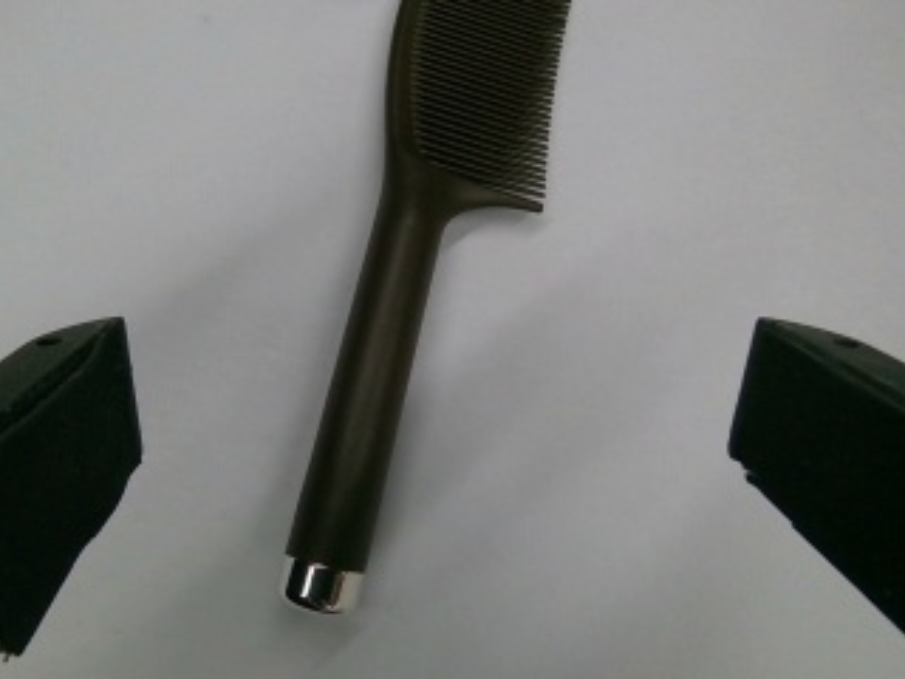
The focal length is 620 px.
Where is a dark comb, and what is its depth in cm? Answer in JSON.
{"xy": [485, 43], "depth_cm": 18.8}
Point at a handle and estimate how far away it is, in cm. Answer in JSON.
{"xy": [360, 417], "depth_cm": 14.6}
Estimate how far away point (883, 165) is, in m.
0.194
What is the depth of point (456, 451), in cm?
16.4
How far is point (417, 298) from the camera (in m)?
0.158
